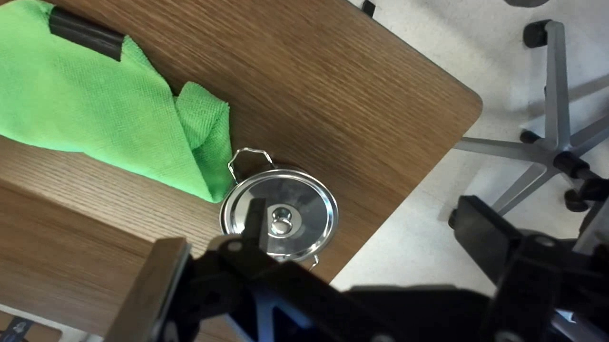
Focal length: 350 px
Q1. How far back from the lens is the green cloth at (95,99)? Reply in plain English.
A1. The green cloth at (95,99) appears at a camera distance of 25.9 centimetres.

Q2. Which is further off, point (87,236) or point (95,60)? Reply in plain English.
A2. Between point (87,236) and point (95,60), the greater distance from the camera belongs to point (87,236).

Q3. Find the pot. Give the pixel, then the depth in centimetres.
A3. (250,153), 30.7 centimetres

Q4. At which pixel can you see the lid, and how far away, in centimetres?
A4. (307,201), 29.9 centimetres

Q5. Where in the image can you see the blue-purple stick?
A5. I can't find the blue-purple stick in this picture.

